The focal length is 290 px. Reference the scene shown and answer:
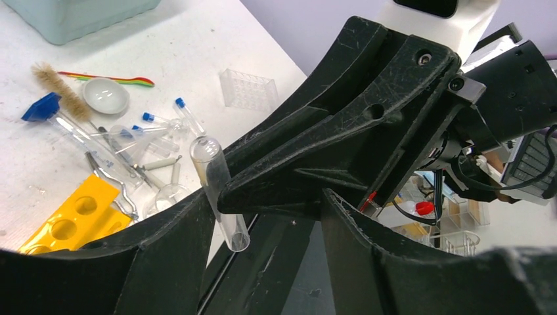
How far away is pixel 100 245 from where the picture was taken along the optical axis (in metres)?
0.07

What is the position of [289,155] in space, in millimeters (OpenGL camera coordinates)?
(6, 2, -124)

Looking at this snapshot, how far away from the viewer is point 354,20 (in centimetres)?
15.1

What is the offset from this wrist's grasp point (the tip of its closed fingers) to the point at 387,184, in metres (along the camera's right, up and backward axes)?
(0.069, 0.004, -0.013)

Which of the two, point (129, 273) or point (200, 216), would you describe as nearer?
point (129, 273)

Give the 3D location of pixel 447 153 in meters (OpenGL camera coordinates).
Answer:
(0.126, 0.006, -0.208)

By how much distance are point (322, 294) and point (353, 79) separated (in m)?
0.56

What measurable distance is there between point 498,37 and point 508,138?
11.77 inches

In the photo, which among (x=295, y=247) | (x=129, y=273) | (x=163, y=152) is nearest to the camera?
(x=129, y=273)

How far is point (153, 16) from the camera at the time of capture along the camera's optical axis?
0.59 metres

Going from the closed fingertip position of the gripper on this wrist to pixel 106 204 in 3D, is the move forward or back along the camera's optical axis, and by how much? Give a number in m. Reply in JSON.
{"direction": "forward", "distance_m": 0.183}

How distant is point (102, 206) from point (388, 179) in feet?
1.04

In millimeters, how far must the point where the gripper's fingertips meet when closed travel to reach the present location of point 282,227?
463

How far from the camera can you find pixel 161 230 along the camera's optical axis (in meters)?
0.09

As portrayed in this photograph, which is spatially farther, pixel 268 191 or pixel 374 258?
pixel 268 191

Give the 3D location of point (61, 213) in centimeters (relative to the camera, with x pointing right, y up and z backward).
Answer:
(-23.2, -5.7, -30.3)

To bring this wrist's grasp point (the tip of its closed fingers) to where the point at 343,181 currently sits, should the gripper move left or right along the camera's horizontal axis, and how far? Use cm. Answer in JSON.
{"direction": "right", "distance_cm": 4.0}

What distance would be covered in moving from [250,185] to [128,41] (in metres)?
0.55

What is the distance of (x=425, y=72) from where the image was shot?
0.412ft

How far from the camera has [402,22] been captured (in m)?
0.15

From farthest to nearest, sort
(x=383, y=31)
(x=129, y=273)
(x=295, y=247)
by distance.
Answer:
(x=295, y=247), (x=383, y=31), (x=129, y=273)

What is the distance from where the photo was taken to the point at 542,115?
165mm

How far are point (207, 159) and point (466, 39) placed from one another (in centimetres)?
14.0

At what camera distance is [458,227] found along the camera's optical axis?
242.1 cm

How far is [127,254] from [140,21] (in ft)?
2.08

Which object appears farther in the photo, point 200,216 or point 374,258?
point 200,216

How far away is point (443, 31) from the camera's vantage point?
0.473ft
